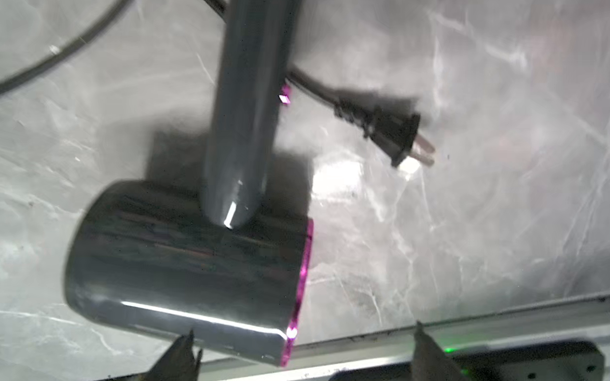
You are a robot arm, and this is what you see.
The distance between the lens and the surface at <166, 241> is 0.16m.
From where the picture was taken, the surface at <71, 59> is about 0.18m away.
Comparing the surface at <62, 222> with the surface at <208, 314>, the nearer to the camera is the surface at <208, 314>.
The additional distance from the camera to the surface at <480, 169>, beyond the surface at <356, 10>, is 0.04m.
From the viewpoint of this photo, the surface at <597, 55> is 0.18m away.
